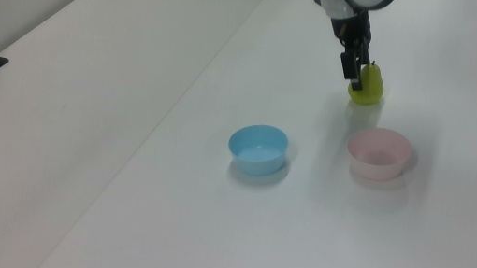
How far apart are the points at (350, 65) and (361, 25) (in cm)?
8.1
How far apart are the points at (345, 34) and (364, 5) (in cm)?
16.3
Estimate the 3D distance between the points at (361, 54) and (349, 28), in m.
0.068
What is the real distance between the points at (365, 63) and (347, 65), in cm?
13.5
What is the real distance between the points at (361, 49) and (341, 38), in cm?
4.8
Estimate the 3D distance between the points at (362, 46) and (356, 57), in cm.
2.6
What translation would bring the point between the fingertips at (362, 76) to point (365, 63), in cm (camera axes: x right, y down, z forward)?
1.1, -3.1, 2.7
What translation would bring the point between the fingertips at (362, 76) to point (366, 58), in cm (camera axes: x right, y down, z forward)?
1.2, -4.0, 1.8
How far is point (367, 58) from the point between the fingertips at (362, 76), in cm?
4.6
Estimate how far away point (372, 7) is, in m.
0.970
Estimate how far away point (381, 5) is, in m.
0.966
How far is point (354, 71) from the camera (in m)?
1.137
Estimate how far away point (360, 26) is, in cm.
111.8
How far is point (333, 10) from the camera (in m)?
1.099
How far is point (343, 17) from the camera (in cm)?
111.2
